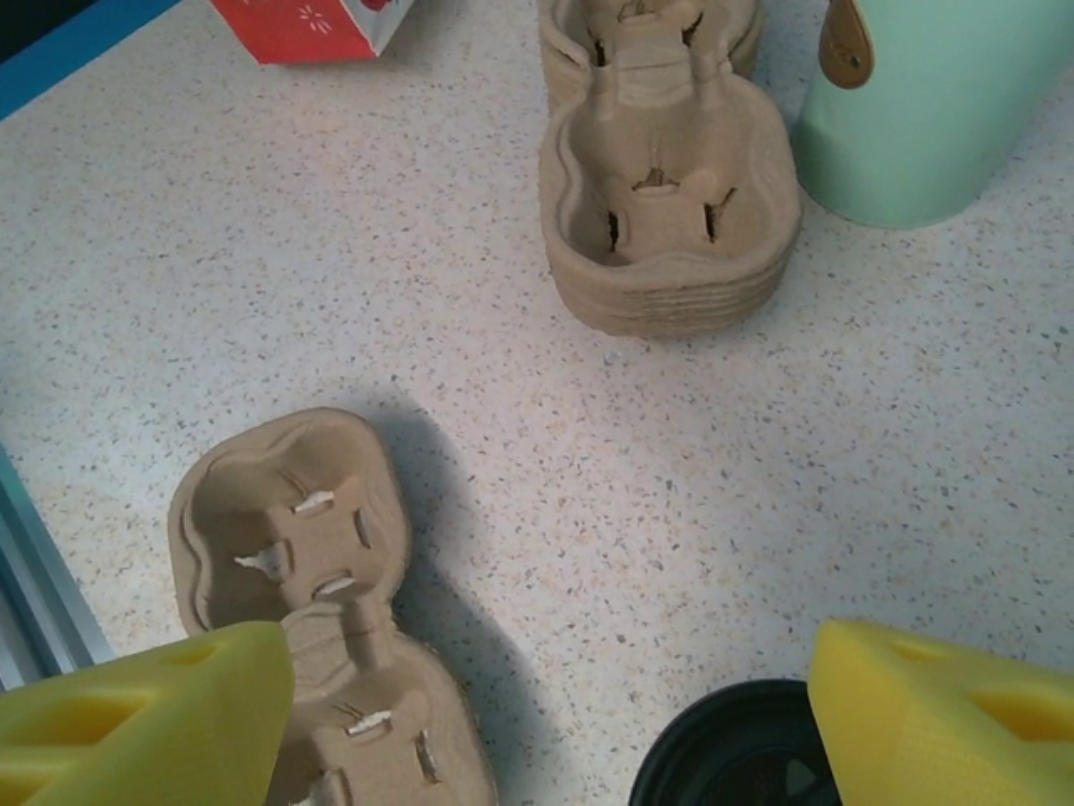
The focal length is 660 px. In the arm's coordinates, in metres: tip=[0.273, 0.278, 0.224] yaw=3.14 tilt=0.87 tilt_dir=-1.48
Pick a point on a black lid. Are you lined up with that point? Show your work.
Black lid: at (739, 761)
Where the gripper would land, going straight down: (600, 681)
Offset right in the picture ≈ 0.038 m
Offset up in the picture ≈ -0.022 m
Picture right, in the arm's axes = (cos(yaw), sin(yaw)) = (cos(3.14), sin(3.14)) = (-1.000, 0.002)
Picture up, in the arm's axes = (-sin(yaw), cos(yaw)) = (-0.002, -1.000)
Move = offset right × picture right + offset up × picture up = 0.038 × (-1.000, 0.002) + (-0.022) × (-0.002, -1.000) = (-0.038, 0.022) m
Goal = tip + move = (0.273, 0.278) + (-0.038, 0.022) = (0.235, 0.300) m
Distance to move = √((-0.038)² + 0.022²) = 0.044 m
Lined up (within 0.02 m)? 0.044 ≥ 0.02, so no
